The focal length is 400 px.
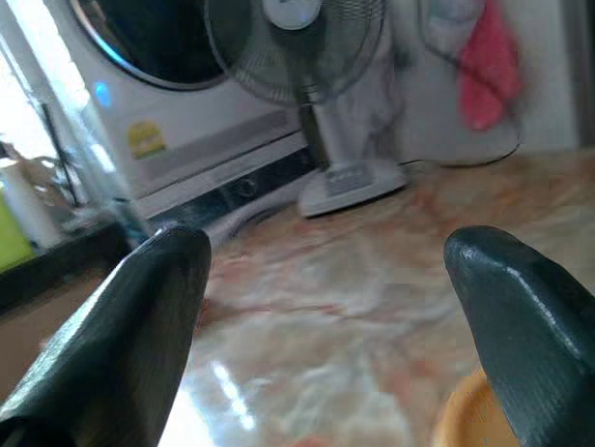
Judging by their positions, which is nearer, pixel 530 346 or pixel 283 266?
pixel 530 346

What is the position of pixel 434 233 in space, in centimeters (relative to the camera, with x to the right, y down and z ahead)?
(19.6, 1.5, 55.3)

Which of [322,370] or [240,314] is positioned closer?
[322,370]

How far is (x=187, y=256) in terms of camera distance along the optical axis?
0.086 metres

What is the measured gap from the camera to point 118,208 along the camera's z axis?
106.2 centimetres

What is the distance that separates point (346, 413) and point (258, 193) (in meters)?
0.838

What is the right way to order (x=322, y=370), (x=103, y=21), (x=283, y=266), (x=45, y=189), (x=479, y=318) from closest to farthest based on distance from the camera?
(x=479, y=318) < (x=322, y=370) < (x=283, y=266) < (x=103, y=21) < (x=45, y=189)

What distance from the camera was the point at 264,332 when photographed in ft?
1.533

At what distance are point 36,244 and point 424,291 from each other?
98.6 cm

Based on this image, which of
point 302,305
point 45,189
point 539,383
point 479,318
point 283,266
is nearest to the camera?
point 539,383

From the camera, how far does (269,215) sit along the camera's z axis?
107.9cm

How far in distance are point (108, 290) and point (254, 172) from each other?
3.470 ft

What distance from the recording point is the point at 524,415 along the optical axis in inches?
2.77

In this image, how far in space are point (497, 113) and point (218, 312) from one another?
67.3 centimetres

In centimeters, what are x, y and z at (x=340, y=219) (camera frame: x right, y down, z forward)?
(8.4, -0.8, 76.0)

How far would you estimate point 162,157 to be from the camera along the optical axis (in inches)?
38.40

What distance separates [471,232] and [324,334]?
13.53 inches

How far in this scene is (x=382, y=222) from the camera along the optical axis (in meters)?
0.663

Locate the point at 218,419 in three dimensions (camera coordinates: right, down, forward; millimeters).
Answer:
(-71, 177, 354)

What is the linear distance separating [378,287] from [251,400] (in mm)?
196

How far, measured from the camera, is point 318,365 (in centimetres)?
37.6

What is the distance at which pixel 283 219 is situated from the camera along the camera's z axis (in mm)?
885

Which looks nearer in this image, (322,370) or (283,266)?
(322,370)
